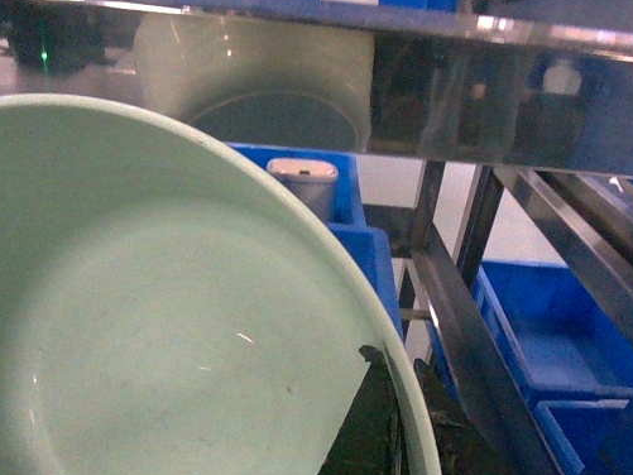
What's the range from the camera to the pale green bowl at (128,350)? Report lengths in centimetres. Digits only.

12

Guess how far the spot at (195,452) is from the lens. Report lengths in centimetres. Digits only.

12

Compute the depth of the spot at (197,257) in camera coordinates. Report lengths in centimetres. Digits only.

11

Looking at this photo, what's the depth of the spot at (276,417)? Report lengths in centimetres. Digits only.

11

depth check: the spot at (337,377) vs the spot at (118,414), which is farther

spot at (118,414)

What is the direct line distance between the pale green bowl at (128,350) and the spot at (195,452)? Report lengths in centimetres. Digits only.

3

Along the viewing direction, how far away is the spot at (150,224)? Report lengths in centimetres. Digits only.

11

